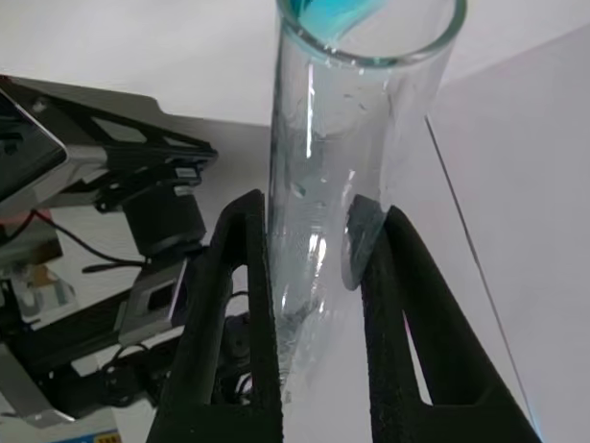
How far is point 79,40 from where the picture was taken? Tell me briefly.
33.6cm or so.
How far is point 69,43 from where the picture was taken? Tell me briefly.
33.7cm or so.
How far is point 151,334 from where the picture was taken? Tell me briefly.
71.4cm or so.
